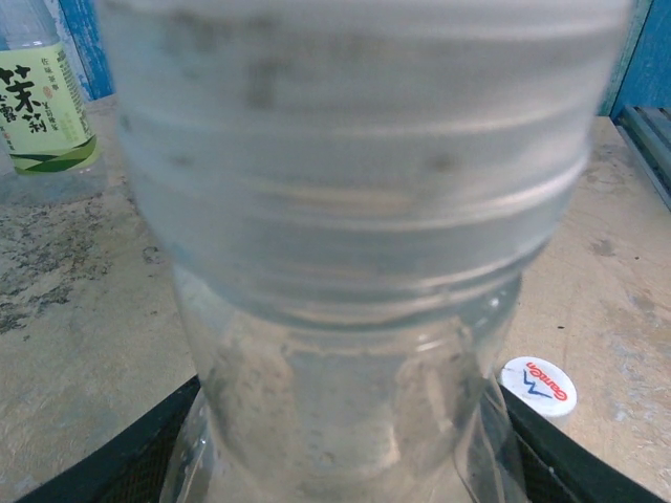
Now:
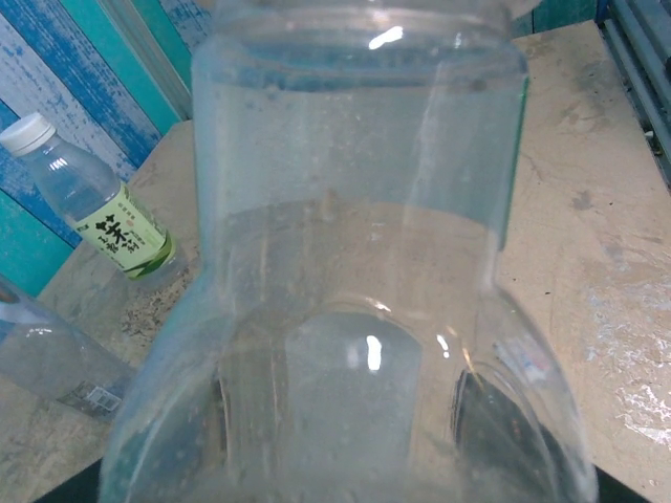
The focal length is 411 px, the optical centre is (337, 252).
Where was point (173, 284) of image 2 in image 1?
[73, 203]
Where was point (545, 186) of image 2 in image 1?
[560, 224]
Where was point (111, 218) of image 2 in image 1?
[24, 72]
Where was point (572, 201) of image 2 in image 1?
[592, 246]
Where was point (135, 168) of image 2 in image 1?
[92, 98]
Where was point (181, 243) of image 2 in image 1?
[108, 169]
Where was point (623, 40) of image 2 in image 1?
[636, 140]
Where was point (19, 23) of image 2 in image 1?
out of view
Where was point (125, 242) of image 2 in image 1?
[29, 114]
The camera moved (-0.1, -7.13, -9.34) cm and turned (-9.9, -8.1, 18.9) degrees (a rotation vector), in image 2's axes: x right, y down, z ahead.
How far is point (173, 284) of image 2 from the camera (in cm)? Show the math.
Match in image 1: (73, 203)
Lens distortion: small
With the camera's turn undone = (73, 203) rotated by (9.9, 8.1, -18.9) degrees = (132, 212)
Shift in y = 212 - 284 = -72 px
Pixels from centre = 212 - 252 = -40 px
Depth = (focal length * move down - pixels from centre * move ahead) / shift = (411 * (-7.13) - (-40) * (-9.34)) / (-72) = (-2930.43 - 373.6) / (-72) = -3304.03 / (-72) = 45.9 cm
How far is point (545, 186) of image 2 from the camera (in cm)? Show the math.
Match in image 1: (560, 224)
Lens distortion: small
With the camera's turn undone = (560, 224) rotated by (9.9, 8.1, -18.9) degrees = (616, 54)
Shift in y = 54 - 186 = -132 px
Pixels from centre = 54 - 252 = -198 px
Depth = (focal length * move down - pixels from centre * move ahead) / shift = (411 * (-7.13) - (-198) * (-9.34)) / (-132) = (-2930.43 - 1849.32) / (-132) = -4779.75 / (-132) = 36.2 cm
